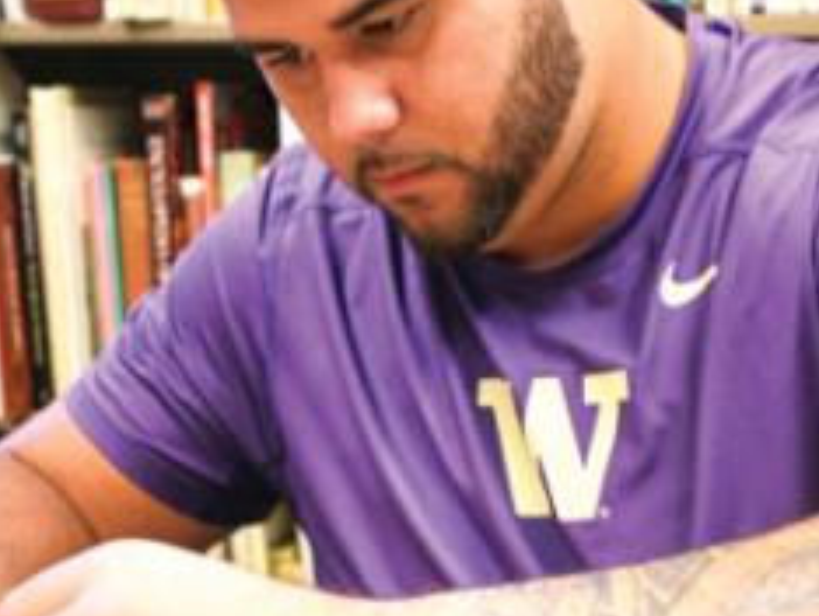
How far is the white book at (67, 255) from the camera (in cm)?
172.1
